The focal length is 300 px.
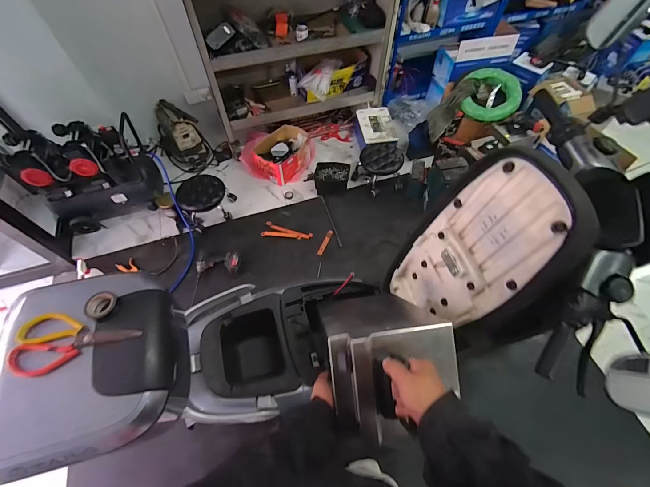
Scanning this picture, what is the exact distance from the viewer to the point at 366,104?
7.403ft

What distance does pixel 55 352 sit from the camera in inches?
20.69

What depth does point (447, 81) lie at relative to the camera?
2026 millimetres

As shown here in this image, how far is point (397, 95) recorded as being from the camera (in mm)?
2264

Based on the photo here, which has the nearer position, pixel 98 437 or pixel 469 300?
pixel 98 437

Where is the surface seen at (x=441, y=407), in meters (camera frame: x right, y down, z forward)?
(0.156, 0.220, 0.408)

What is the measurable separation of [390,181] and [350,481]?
1.77 m

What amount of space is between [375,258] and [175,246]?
1.14 m

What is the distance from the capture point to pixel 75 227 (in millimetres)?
1709

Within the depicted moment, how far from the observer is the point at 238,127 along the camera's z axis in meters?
1.95

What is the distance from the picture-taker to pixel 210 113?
7.153 ft

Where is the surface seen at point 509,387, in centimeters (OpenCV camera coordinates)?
(101.0, 78.6, 166.2)

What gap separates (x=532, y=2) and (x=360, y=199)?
169.4 cm

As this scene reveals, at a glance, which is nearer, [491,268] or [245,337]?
[491,268]

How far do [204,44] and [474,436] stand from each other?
186.8cm

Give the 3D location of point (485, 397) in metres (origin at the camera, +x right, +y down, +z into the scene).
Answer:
(0.928, 0.889, 1.760)

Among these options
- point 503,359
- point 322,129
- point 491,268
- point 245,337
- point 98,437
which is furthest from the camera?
point 322,129

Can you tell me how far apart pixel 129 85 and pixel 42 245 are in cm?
102.1

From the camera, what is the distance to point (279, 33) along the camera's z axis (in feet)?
5.74

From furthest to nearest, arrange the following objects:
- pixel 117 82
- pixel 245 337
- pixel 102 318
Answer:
pixel 117 82
pixel 245 337
pixel 102 318

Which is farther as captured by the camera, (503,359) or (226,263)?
(226,263)

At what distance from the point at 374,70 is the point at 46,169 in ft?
6.45

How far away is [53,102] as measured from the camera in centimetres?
162.4
